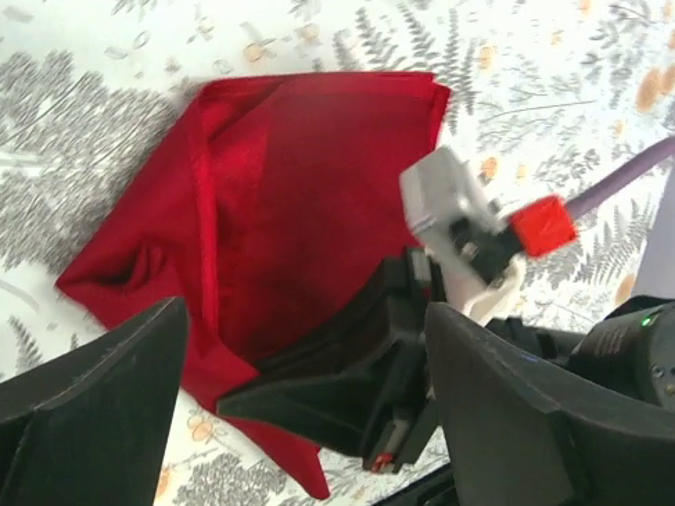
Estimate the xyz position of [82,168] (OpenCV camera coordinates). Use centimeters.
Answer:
(-10.6, -3.5, 22.0)

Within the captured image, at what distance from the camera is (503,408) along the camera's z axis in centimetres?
9.1

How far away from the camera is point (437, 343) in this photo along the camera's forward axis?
13.8 centimetres

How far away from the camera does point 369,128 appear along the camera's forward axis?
0.302 m

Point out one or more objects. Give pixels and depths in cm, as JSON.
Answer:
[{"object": "napkin", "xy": [279, 187], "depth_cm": 28.2}]

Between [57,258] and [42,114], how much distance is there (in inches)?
2.38

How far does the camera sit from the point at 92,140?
219mm

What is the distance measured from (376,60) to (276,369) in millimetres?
175

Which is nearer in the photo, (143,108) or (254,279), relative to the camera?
(143,108)

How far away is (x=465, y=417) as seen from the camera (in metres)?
0.113

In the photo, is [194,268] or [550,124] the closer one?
[194,268]

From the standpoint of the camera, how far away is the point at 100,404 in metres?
0.088

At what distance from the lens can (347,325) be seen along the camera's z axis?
265mm

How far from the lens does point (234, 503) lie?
0.349 meters

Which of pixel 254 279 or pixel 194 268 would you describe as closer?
pixel 194 268

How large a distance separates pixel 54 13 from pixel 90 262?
9.8cm

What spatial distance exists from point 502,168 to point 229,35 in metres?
0.242

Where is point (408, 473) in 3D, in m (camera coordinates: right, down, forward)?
(0.061, 0.192, 0.479)
